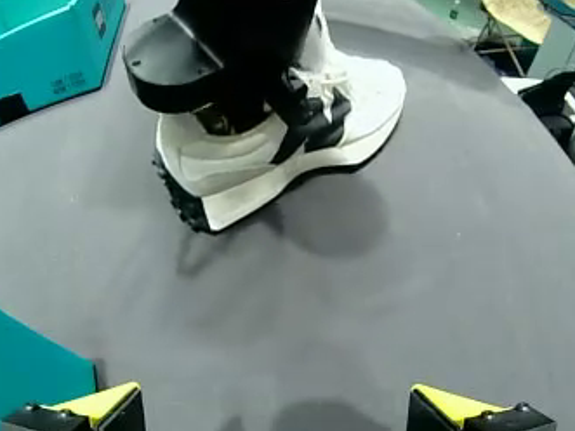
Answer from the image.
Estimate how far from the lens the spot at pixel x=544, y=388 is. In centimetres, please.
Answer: 24.0
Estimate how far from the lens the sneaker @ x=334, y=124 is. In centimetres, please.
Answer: 32.5
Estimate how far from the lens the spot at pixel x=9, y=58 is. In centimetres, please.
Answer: 36.0
